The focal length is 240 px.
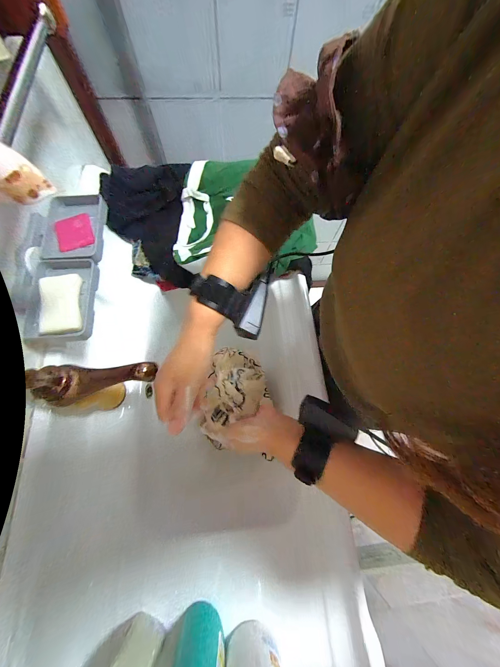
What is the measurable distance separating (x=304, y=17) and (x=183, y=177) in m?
0.37

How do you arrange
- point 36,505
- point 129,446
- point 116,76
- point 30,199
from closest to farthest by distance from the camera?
point 30,199 → point 36,505 → point 129,446 → point 116,76

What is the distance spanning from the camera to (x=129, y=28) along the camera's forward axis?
45.7 cm

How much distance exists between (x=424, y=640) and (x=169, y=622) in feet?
1.70

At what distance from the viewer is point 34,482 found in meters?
0.37

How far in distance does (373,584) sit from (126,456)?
728 mm

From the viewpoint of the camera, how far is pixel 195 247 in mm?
563

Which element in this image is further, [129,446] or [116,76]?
[116,76]

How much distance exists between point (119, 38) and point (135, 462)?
2.705 feet

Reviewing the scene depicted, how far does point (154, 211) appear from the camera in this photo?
1.870 ft

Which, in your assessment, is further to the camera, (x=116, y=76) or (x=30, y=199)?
(x=116, y=76)

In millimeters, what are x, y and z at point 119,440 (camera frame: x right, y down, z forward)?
(-249, 203, 455)

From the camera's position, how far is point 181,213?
0.59 m

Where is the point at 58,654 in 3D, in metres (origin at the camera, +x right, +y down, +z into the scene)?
(-0.246, 0.413, 0.307)

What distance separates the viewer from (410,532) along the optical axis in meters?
0.23

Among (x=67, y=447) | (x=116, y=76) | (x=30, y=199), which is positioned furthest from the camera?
(x=116, y=76)

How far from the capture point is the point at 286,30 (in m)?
0.47

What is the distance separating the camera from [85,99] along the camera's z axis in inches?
21.61

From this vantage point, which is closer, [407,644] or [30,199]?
[30,199]

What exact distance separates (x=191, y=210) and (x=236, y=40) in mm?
322

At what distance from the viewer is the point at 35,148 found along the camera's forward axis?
471mm

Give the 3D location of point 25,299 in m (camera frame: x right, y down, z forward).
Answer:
(-0.330, -0.051, 0.351)

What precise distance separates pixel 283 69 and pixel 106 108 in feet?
1.40
